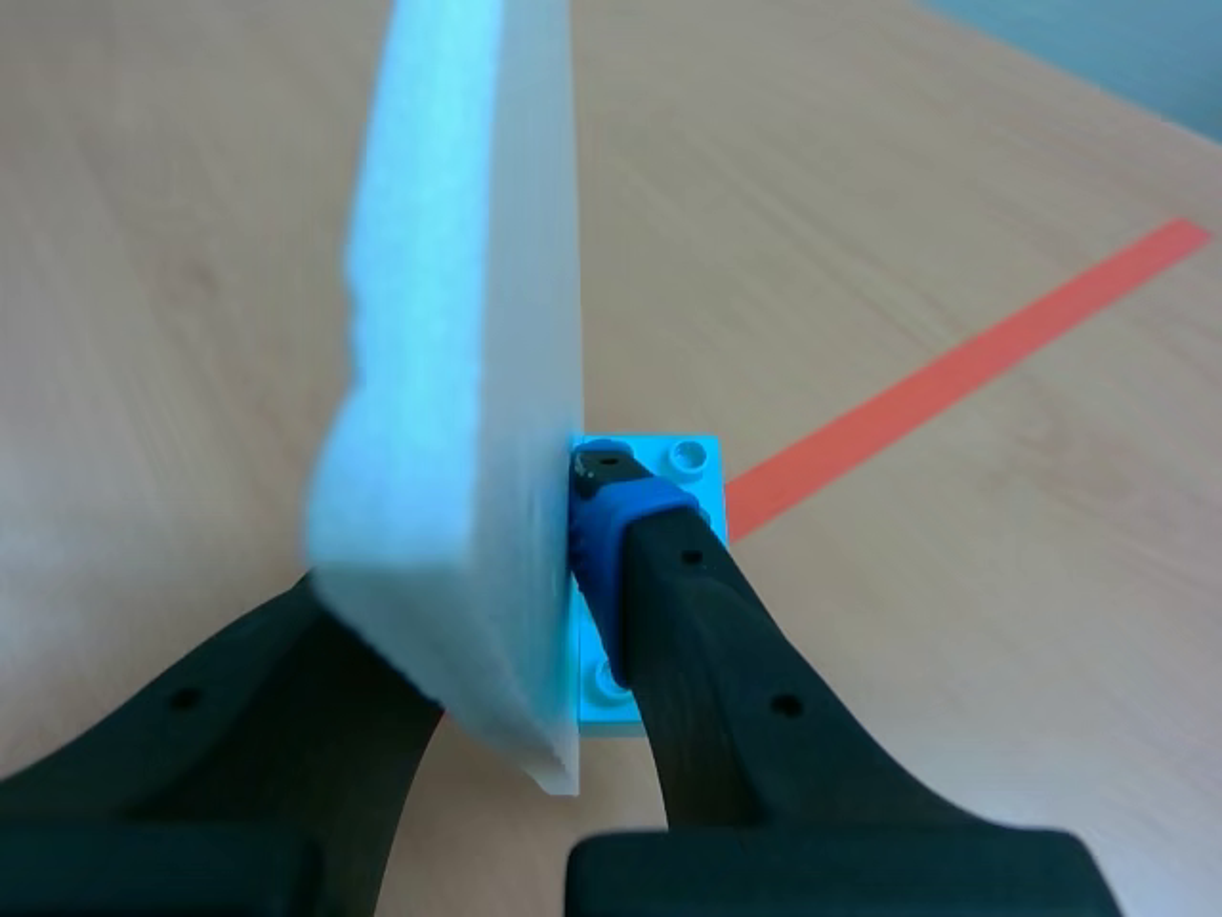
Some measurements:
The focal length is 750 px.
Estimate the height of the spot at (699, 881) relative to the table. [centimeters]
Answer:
16.6 cm
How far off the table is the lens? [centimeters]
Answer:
21.6 cm
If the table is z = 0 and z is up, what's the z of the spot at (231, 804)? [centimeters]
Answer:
14.8 cm
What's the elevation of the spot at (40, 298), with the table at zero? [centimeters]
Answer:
0.0 cm
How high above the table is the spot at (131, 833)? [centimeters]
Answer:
16.3 cm
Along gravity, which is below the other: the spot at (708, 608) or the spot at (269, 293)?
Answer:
the spot at (269, 293)
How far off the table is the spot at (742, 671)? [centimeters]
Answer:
14.9 cm
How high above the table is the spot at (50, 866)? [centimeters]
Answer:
16.2 cm
